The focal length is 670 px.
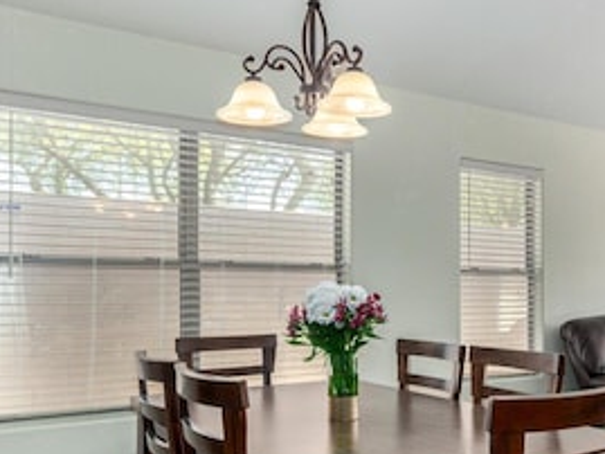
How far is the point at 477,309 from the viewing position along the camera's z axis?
466cm

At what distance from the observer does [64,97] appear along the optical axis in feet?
11.8

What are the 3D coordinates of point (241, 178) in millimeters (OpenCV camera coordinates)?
(-315, -265, 4015)

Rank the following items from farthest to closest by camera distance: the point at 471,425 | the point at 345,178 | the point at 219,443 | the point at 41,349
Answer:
the point at 345,178 → the point at 41,349 → the point at 471,425 → the point at 219,443

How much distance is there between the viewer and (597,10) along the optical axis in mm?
3608

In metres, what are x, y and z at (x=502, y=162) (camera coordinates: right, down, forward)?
(1.46, -0.47, 4.76)

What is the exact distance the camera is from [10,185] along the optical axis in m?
3.54

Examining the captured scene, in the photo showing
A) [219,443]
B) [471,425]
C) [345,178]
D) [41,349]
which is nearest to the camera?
[219,443]

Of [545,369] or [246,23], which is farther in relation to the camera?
[246,23]

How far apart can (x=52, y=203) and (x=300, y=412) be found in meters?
1.88

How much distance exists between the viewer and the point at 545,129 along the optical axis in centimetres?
499

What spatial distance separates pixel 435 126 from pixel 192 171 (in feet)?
5.36

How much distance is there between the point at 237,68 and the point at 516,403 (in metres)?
3.06

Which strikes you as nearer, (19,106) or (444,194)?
(19,106)

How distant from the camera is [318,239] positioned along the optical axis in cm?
417

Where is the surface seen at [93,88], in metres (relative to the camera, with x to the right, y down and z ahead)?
(-0.99, -0.67, 3.66)

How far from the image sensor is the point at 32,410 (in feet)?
11.5

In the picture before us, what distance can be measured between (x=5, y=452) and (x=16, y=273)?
84 centimetres

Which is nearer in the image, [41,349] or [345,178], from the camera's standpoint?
[41,349]

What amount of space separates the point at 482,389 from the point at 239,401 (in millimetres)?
1358

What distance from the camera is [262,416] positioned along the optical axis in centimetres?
231

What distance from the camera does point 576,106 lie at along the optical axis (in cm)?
479

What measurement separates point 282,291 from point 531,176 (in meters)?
2.18
